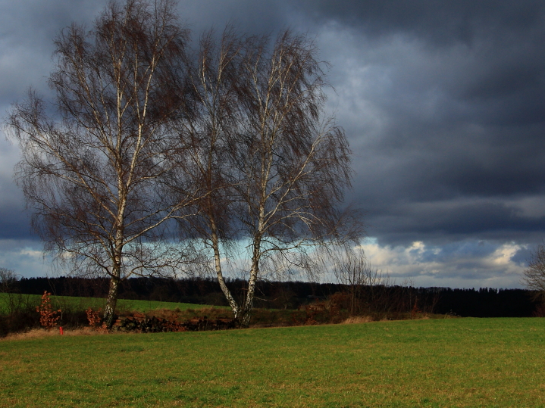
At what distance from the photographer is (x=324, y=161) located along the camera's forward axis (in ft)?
78.4

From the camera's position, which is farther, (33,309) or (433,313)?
(433,313)

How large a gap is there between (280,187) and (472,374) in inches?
524

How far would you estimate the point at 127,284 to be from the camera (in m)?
21.3

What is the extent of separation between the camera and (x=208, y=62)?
81.2 ft

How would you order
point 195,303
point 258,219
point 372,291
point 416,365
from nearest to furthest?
1. point 416,365
2. point 258,219
3. point 372,291
4. point 195,303

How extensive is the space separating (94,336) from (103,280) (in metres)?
2.25

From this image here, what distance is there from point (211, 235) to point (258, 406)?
47.6ft

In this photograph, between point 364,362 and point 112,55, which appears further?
point 112,55

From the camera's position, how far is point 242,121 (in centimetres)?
2461

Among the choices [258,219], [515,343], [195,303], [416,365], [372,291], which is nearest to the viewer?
[416,365]

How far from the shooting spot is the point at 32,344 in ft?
59.0

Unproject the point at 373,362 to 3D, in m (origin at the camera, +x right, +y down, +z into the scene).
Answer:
(2.65, 4.17, 13.81)

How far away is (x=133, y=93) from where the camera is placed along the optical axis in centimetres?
2182

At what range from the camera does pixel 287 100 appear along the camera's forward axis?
24.4 meters

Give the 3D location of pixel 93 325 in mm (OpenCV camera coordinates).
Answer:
(-7325, 4959, 21662)

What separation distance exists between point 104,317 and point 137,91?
31.2 ft

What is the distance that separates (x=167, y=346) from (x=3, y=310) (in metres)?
12.7

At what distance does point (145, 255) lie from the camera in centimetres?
2080

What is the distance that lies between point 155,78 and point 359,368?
1515cm

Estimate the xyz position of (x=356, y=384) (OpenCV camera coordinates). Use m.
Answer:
(1.75, 3.74, 10.95)

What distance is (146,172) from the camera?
2117 cm
